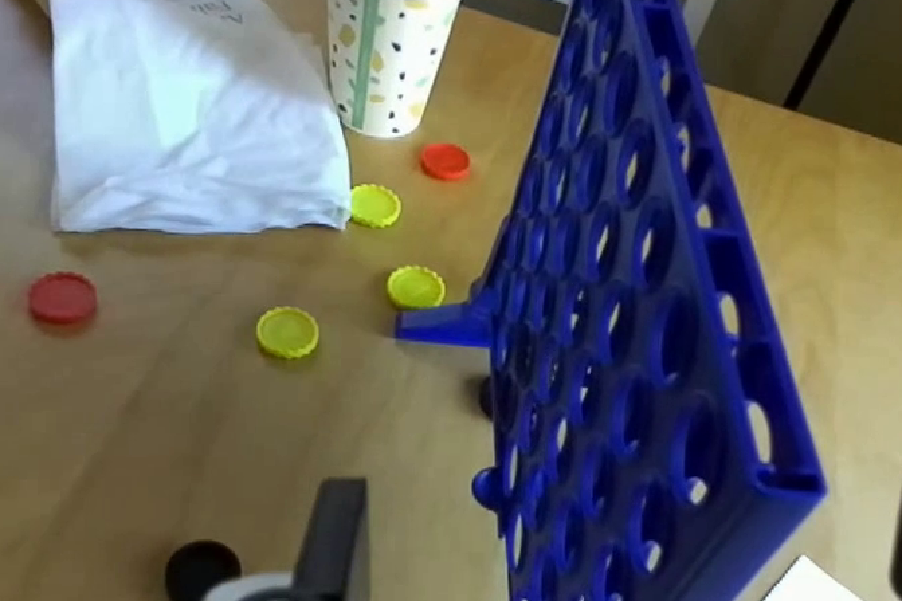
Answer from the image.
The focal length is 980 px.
In the camera view, does sliding the yellow disc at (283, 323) away from the blue grid mean moving it right or left?
left

From the camera's view, the yellow disc is not on which side of the blue grid: left or right?
right

Of the blue grid and the yellow disc, is the yellow disc the one that isn't nearer the camera?
yes

Suppose the robot wants the napkin at (200, 146) to leave its view as fast as possible. Should it rotate the camera left or right?
right

